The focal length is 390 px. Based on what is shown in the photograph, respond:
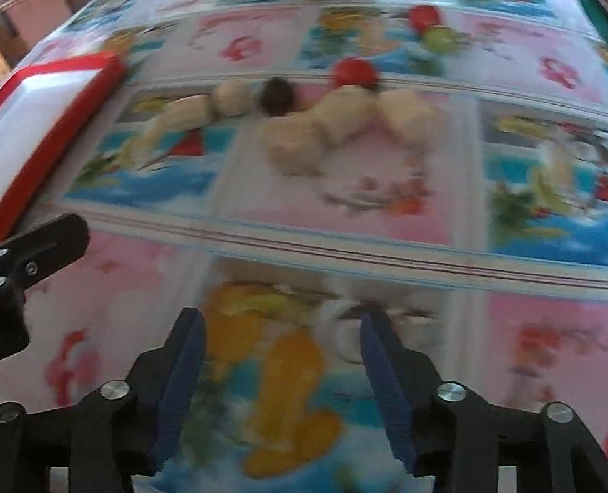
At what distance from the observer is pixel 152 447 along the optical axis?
6.6cm

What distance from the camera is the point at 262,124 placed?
25.3 centimetres

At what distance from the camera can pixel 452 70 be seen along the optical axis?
0.261 m

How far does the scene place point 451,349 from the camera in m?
0.160

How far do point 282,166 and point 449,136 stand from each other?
0.108 meters

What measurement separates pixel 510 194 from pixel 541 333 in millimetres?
83

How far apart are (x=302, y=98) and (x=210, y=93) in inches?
3.10

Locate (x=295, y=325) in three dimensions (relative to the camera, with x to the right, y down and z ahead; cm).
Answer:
(-0.4, 3.7, 17.7)

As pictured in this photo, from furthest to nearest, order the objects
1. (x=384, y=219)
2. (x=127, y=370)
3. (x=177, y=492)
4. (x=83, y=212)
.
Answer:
(x=83, y=212), (x=384, y=219), (x=127, y=370), (x=177, y=492)

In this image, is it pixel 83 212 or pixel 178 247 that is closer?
pixel 178 247

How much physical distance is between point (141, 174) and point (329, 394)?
0.619 feet

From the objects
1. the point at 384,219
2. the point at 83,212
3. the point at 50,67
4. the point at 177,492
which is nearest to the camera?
the point at 177,492

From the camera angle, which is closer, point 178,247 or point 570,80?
point 178,247

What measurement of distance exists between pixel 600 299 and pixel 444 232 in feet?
0.319

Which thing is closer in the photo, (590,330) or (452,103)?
(590,330)

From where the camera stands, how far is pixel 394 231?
0.196m

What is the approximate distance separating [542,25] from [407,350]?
38.5 centimetres

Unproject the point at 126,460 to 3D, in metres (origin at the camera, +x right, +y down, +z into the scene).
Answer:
(-0.035, 0.045, 0.064)

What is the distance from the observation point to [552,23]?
292 mm

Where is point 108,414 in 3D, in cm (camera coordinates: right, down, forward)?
(-4.0, 3.6, 6.7)

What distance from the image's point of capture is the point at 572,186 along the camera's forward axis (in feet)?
0.632

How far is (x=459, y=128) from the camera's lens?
22.8 cm

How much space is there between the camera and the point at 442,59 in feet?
0.881
